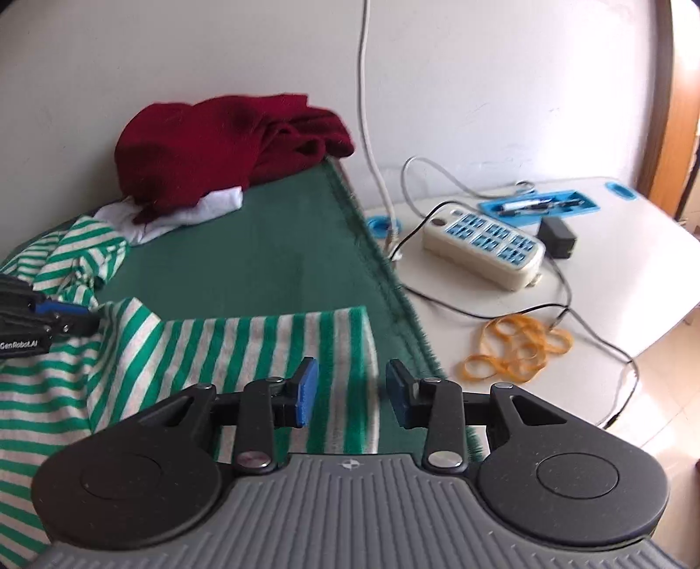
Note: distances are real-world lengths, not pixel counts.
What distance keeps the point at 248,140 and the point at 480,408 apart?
0.376 m

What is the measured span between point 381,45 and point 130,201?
44.4cm

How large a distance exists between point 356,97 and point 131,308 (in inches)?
17.94

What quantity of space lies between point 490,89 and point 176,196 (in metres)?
0.557

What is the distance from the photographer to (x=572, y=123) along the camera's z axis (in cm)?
55.1

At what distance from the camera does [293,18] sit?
14.43 inches

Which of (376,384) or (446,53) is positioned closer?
(376,384)

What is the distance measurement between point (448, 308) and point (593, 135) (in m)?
0.653

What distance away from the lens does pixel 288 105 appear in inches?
14.90

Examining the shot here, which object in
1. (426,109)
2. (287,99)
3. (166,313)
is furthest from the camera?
(426,109)

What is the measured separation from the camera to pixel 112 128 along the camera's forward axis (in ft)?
1.308

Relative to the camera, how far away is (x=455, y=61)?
0.450 metres

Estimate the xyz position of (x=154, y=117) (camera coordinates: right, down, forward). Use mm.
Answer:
(-268, -233, 344)

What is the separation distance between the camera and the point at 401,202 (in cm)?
59.5

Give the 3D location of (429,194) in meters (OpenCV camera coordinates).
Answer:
(0.153, -0.180, 0.604)

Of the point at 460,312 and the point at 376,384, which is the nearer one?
the point at 376,384

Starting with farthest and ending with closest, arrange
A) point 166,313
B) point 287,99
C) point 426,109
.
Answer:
point 426,109 > point 287,99 > point 166,313

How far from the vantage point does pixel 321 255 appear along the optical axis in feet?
0.879

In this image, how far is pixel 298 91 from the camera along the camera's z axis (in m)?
0.449

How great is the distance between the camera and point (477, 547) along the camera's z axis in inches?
1.34

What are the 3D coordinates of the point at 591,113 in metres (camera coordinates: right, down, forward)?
(0.576, -0.417, 0.535)

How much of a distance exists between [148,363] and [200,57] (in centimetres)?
45.9
